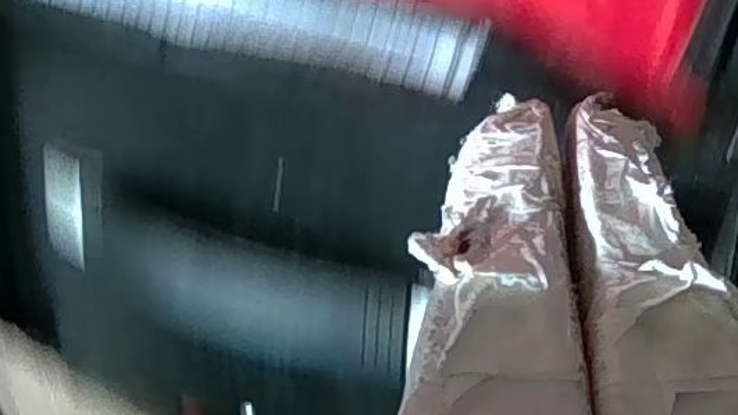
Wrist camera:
**Ranking the point at column 13, row 217 and the point at column 523, row 61 by distance from the camera, which comes out farther?**
the point at column 13, row 217

**ok so the point at column 164, row 290 and the point at column 492, row 68, which one is further away from the camera in this shot**
the point at column 164, row 290

**Estimate the true distance between the point at column 492, row 68 and the point at column 13, row 217. No need to be exact.**
219 millimetres

**For this image, determine the depth of the point at column 599, row 10. No need to be exact.**
217 millimetres

**Is the point at column 114, row 371 further away from the camera than the point at column 282, row 34? Reply YES or NO.**
YES

**What's the straight distance from the point at column 282, row 34 over to the point at column 114, row 371? No need to be exact.**
165 millimetres

**Determine the distance from the point at column 599, row 10 to the point at column 164, row 290. No need to be exact.**
185 millimetres

